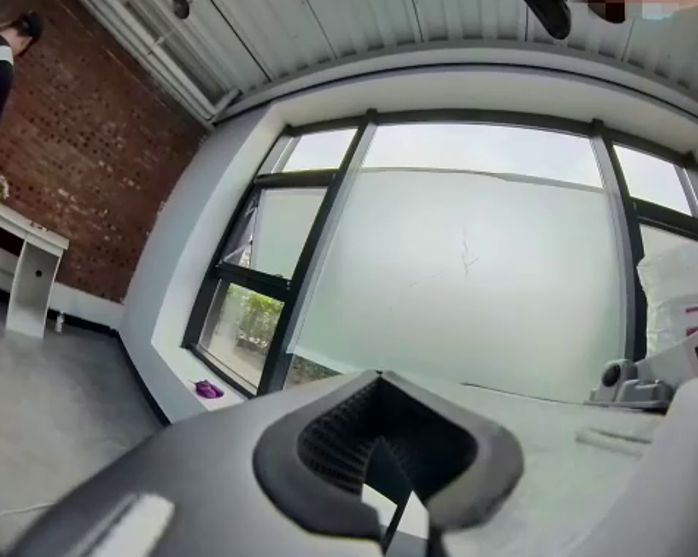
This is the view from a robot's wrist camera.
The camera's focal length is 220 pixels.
Give me the range from the camera to the spot at pixel column 559, row 361.
2 ft.

Measured from the camera, is the spot at pixel column 204, row 235 farther than the spot at pixel column 223, row 374? True or false?
True.

Hey, which is nearer the camera, the spot at pixel column 359, row 229 or the spot at pixel column 295, row 179?
The spot at pixel column 359, row 229.

Depth reading at the spot at pixel column 376, row 156?
5 ft.

the depth at the spot at pixel column 572, row 154?
3 ft.

